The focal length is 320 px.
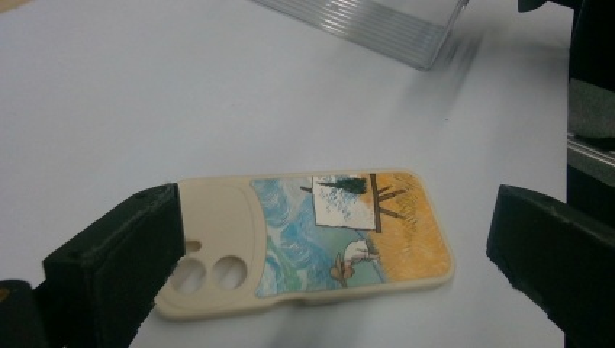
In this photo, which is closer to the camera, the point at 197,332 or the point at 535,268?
the point at 535,268

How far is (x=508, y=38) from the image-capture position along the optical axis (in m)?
0.366

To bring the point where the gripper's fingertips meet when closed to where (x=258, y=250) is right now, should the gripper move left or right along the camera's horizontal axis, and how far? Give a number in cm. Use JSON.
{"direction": "left", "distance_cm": 3.7}

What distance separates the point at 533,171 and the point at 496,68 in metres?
0.134

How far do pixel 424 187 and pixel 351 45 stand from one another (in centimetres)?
17.9

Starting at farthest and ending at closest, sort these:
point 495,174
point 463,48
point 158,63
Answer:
point 463,48, point 158,63, point 495,174

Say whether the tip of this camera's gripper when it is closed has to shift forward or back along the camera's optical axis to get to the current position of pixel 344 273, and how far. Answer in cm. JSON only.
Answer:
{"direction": "forward", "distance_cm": 5.8}

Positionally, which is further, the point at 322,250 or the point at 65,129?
the point at 65,129

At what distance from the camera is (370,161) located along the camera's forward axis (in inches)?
9.27

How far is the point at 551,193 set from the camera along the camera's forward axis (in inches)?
9.43

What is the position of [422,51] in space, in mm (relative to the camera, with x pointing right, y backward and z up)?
(119, -324, 127)

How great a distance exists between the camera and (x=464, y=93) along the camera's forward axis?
0.296 m

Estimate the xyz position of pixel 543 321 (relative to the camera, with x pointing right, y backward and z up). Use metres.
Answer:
(0.138, -0.183, -0.086)

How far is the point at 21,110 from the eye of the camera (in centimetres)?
22.3

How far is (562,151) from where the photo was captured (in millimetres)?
267

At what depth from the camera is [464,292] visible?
0.187 meters

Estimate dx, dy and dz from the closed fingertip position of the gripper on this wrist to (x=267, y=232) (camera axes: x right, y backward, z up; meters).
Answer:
(-0.033, -0.068, -0.026)

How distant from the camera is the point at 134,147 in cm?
21.7

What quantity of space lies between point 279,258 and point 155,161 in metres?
0.110

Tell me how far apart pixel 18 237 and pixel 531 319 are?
296 mm

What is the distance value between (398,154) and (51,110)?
0.259 meters

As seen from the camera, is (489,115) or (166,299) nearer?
(166,299)

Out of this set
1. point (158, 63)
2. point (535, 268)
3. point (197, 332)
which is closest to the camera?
point (535, 268)

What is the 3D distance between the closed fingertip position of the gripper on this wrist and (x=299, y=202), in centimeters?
8.3

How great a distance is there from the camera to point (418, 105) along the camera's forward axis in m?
0.278

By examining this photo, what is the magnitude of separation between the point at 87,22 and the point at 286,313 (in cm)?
31.7

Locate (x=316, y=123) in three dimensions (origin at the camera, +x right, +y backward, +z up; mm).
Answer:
(7, -251, 40)
